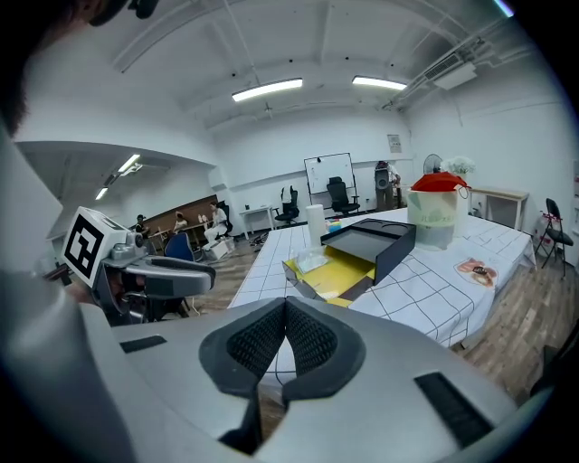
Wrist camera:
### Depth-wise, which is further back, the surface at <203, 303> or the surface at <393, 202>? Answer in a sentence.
Between the surface at <203, 303> and the surface at <393, 202>, the object deeper in the scene is the surface at <393, 202>.

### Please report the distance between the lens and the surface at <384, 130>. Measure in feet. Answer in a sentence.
In camera coordinates, the surface at <384, 130> has a depth of 9.5 ft.

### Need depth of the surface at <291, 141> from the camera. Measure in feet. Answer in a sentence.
The camera sees the surface at <291, 141> at a depth of 10.5 ft.

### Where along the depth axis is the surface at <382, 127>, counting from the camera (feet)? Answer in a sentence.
The surface at <382, 127> appears at a camera distance of 9.5 ft.

